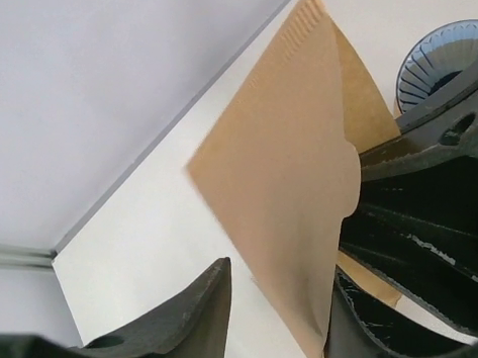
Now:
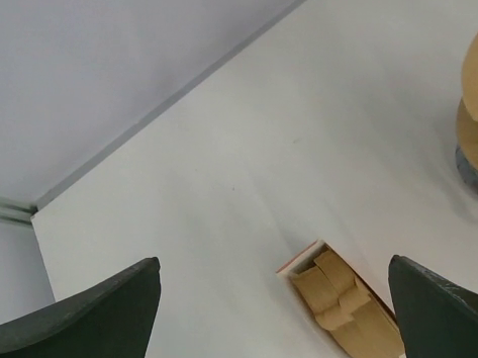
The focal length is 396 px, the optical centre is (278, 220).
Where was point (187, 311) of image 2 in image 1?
hidden
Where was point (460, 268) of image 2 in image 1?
hidden
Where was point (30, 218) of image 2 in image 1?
[51, 263]
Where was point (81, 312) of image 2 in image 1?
on the gripper
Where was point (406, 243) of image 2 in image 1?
hidden
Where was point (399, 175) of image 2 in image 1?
hidden
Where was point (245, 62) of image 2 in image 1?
[219, 92]
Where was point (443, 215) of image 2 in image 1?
hidden
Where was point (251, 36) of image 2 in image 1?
[222, 68]
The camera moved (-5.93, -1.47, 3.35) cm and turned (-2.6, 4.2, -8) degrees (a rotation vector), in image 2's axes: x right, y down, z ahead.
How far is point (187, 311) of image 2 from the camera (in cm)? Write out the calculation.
Same point in image 1: hidden, so can't triangulate
Depth: about 52.8 cm
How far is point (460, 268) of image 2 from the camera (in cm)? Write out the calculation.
Same point in image 1: hidden, so can't triangulate
Depth: about 42.1 cm
